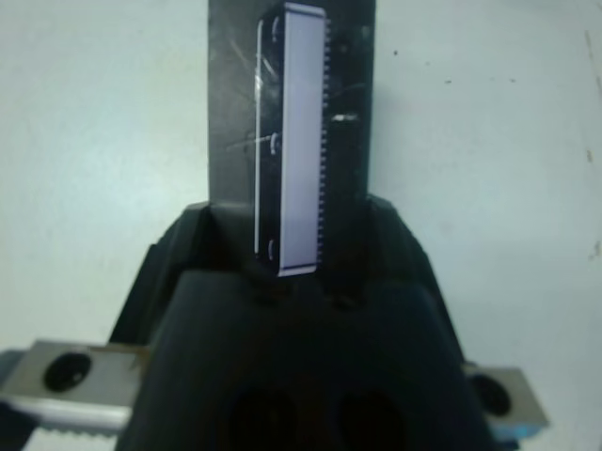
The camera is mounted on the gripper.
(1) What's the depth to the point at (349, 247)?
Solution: Approximately 9.2 centimetres.
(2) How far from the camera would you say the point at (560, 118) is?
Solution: Roughly 14.6 centimetres.
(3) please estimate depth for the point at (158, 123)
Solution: The camera is 14.1 centimetres from the point at (158, 123).
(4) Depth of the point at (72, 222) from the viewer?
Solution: It's about 13.7 centimetres away.
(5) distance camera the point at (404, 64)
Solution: About 14.7 centimetres from the camera.
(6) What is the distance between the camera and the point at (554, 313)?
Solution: Roughly 13.8 centimetres from the viewpoint.
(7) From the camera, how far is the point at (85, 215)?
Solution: About 13.7 centimetres from the camera.
